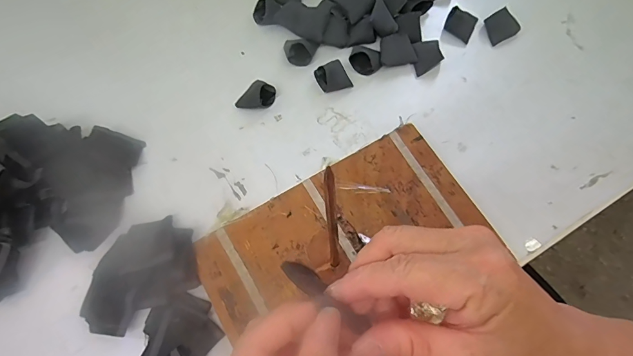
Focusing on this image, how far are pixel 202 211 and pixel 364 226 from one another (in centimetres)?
17.0

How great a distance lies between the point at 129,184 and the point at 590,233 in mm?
1248

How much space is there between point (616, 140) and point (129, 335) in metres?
0.545

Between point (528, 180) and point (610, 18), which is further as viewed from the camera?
point (610, 18)

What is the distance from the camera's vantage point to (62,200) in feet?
1.287

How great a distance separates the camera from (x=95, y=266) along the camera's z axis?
1.244 ft

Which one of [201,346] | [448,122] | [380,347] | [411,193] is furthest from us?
[448,122]

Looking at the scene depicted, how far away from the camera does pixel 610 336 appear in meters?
0.185

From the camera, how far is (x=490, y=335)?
159mm

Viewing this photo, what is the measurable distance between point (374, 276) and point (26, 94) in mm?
500

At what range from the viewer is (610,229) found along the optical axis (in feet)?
3.797

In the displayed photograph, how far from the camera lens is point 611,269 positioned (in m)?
1.067

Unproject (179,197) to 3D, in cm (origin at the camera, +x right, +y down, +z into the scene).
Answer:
(-14.8, 2.0, 40.4)

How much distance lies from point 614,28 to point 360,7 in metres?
0.320

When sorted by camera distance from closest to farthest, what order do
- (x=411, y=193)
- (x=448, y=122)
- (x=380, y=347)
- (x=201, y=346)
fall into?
(x=380, y=347) < (x=201, y=346) < (x=411, y=193) < (x=448, y=122)

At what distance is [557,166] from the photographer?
407 millimetres

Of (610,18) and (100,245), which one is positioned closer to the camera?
(100,245)

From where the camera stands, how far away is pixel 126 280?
1.207 ft

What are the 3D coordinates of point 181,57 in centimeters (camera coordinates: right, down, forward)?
(-17.2, -15.3, 47.6)

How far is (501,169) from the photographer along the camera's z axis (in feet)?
1.345

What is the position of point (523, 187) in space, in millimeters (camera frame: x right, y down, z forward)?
(223, 10, 403)

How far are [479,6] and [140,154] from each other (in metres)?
0.458

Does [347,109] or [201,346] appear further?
[347,109]
